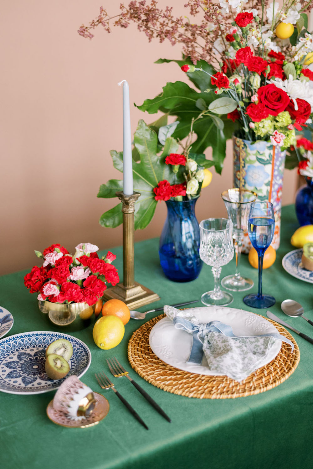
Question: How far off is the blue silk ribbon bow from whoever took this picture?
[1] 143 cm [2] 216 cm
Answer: 1

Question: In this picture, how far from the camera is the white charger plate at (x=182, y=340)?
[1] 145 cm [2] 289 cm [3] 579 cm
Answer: 1

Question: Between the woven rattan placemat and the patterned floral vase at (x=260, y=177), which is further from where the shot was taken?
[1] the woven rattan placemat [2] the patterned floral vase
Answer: 2

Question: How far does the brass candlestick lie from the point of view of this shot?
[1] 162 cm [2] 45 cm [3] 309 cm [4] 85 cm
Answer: 1

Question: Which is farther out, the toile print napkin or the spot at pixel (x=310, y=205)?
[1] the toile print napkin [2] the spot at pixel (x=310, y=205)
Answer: 2

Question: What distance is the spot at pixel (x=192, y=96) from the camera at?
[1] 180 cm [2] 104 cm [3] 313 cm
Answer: 1

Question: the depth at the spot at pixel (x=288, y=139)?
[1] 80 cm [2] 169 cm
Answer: 2

